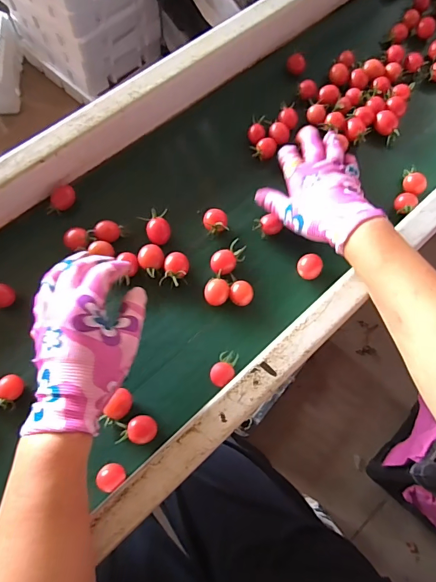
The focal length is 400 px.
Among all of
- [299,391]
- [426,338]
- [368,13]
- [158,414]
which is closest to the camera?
[426,338]

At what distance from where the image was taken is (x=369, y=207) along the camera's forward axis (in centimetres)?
39.6

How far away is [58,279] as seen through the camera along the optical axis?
0.348 meters

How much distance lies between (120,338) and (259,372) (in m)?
0.130

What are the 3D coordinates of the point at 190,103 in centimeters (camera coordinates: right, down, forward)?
(-3.3, -24.1, 53.7)

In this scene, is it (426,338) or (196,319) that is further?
(196,319)

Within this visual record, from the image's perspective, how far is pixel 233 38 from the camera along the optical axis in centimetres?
53.3

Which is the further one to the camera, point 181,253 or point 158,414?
point 181,253

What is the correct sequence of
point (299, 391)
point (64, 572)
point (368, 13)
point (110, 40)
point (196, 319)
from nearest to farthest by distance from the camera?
point (64, 572) < point (196, 319) < point (368, 13) < point (299, 391) < point (110, 40)

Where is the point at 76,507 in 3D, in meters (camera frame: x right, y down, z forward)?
(-0.105, 0.164, 0.296)

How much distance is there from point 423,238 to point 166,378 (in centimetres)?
31.2

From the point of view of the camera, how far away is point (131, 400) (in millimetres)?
398

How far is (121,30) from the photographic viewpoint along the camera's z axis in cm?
104.4

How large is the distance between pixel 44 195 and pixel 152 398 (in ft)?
0.868

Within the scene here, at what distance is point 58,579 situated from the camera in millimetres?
268

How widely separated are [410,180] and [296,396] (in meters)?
0.589

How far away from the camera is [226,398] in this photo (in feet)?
1.181

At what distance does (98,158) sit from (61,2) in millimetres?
666

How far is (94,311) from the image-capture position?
12.59 inches

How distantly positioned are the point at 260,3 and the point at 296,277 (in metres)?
0.376

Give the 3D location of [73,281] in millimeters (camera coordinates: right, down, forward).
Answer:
(-119, -6, 341)

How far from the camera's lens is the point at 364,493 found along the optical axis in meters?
0.855
